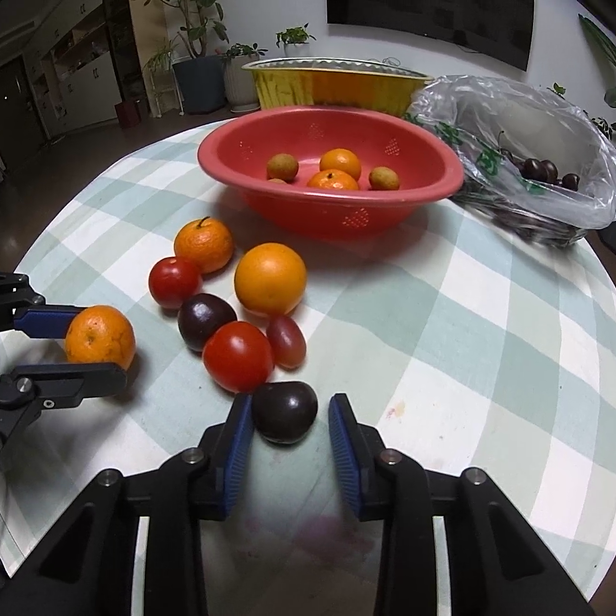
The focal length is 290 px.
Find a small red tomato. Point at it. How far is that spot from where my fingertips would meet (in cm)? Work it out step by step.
Where the fingertips would meet: at (292, 409), depth ≈ 12.9 cm
Small red tomato: at (237, 358), depth ≈ 11.9 cm
Ahead = object depth − fingertip depth = 11.9 − 12.9 = -1.0 cm
Right of the fingertips ≈ -2.3 cm
Down from the fingertips ≈ -2.4 cm
Distance = √(ahead² + right² + down²) = √((-1.0)² + (-2.3)² + (-2.4)²) = 3.5 cm
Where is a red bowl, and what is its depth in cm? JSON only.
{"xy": [235, 152], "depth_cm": 20.7}
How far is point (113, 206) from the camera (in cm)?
24.5
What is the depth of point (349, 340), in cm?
15.0
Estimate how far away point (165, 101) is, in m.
1.977
